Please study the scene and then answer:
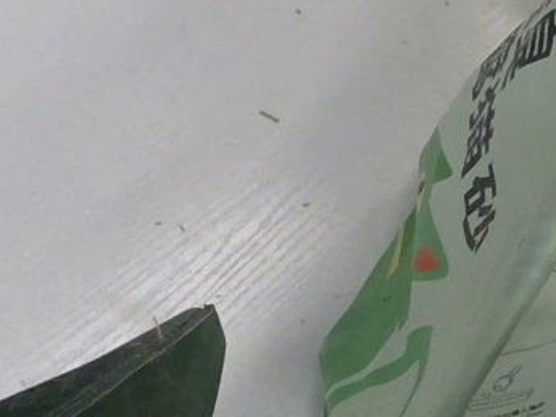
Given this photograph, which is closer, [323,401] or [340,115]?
[323,401]

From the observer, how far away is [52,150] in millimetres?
386

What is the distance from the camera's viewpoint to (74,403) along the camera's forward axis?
0.098m

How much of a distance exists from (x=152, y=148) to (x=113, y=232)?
48 mm

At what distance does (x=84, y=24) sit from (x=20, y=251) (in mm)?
122

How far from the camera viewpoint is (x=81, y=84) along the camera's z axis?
15.40 inches

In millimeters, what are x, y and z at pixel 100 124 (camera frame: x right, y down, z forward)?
(-89, -43, 388)

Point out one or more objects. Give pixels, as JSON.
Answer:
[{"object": "bag", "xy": [529, 221]}]

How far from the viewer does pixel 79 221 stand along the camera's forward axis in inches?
14.96

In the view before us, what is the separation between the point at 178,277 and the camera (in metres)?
0.376

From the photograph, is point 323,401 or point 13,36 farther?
point 13,36

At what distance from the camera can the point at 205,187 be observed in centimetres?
38.3

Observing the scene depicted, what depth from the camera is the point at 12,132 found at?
15.24 inches

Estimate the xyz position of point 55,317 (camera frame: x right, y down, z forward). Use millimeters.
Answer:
(-108, 55, 373)

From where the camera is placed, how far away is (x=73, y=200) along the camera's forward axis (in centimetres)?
38.2

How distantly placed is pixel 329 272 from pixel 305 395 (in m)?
0.065

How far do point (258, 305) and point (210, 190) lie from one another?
0.214 feet
